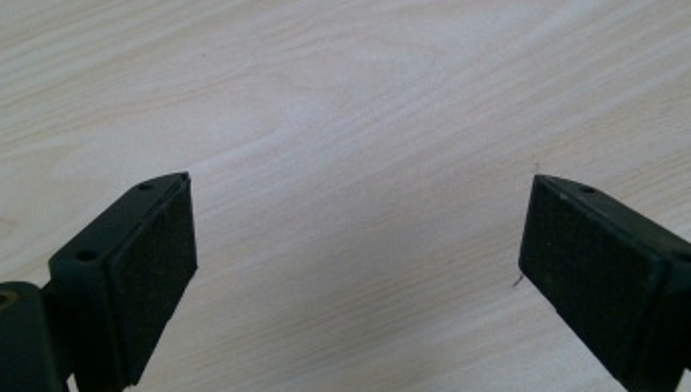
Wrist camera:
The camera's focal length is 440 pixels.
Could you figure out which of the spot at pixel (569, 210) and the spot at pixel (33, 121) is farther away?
Looks like the spot at pixel (33, 121).
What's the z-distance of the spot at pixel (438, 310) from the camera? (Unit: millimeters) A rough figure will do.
The spot at pixel (438, 310) sits about 155 mm away.
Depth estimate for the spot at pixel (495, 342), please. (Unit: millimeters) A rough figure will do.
Somewhere near 152 mm.
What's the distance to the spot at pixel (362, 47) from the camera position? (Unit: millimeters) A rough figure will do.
Looks like 179 mm.
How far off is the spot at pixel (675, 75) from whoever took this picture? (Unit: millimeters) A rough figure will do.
170 mm or so.
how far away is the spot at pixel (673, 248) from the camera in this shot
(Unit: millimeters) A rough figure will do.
73 mm.
